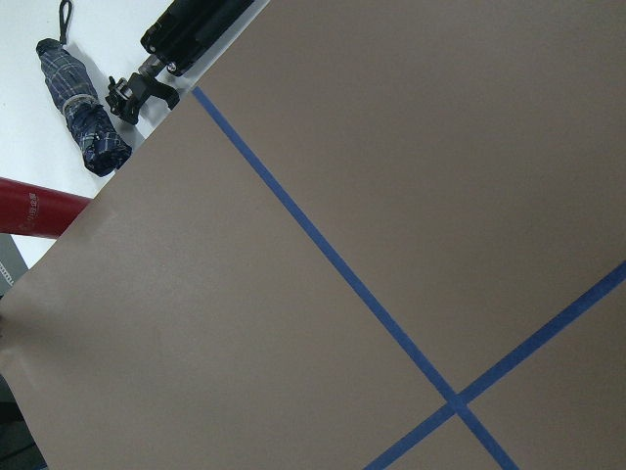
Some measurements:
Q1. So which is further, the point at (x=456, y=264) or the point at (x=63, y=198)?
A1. point at (x=63, y=198)

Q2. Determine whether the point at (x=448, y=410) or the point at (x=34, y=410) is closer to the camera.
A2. point at (x=448, y=410)

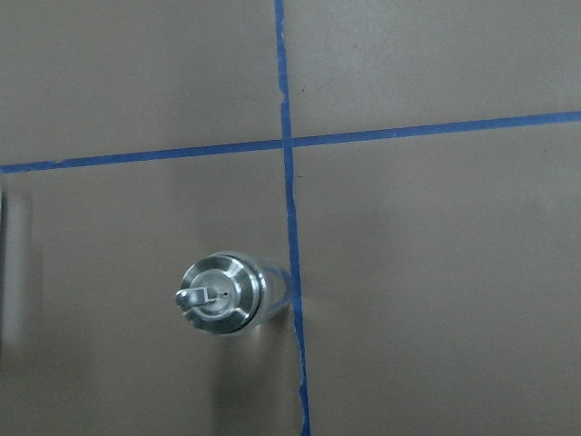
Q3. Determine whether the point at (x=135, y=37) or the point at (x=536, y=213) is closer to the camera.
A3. point at (x=536, y=213)

